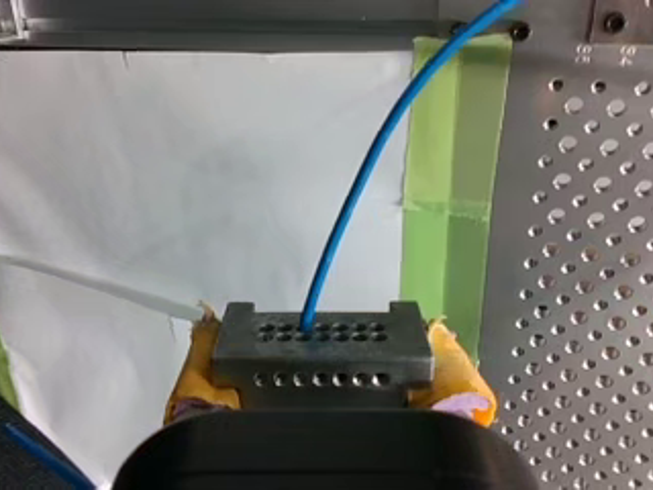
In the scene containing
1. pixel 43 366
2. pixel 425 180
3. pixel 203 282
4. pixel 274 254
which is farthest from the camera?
pixel 43 366

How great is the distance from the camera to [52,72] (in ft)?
1.39

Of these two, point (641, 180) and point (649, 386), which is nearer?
point (641, 180)

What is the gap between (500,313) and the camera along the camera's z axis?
0.37 m

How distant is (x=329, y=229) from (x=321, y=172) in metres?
0.04

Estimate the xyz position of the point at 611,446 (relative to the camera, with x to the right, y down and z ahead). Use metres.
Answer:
(0.176, 0.124, 0.383)

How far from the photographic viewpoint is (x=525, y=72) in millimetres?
320

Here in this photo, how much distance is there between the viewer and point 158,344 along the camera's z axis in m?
0.49

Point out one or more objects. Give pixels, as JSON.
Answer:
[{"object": "blue cable", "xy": [366, 174]}, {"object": "grey connector block", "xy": [325, 341]}]

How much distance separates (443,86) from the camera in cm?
33.7

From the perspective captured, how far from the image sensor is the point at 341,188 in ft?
1.24

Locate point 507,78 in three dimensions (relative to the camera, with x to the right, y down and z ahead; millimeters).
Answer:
(93, -86, 325)

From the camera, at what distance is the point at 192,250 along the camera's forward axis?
44.2 cm

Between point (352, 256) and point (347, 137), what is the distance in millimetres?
76

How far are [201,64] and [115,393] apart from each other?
310 mm

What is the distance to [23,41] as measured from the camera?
0.42m

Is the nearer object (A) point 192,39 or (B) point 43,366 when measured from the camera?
(A) point 192,39

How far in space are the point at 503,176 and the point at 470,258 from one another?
0.173ft
